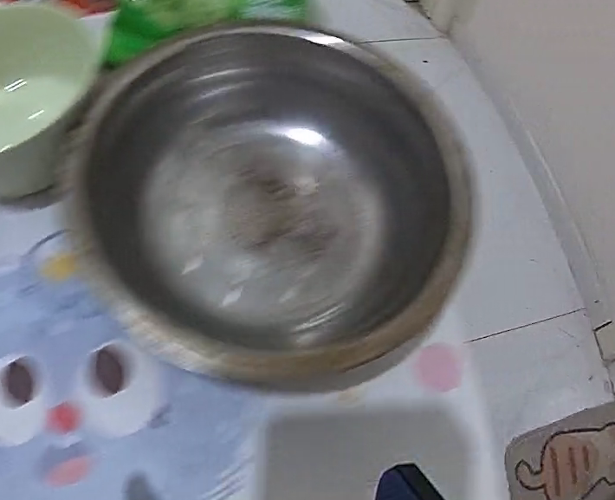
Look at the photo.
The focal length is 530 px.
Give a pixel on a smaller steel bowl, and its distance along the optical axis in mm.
(275,214), 279 mm
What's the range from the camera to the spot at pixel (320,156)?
297 mm.
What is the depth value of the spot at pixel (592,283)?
1100 mm.
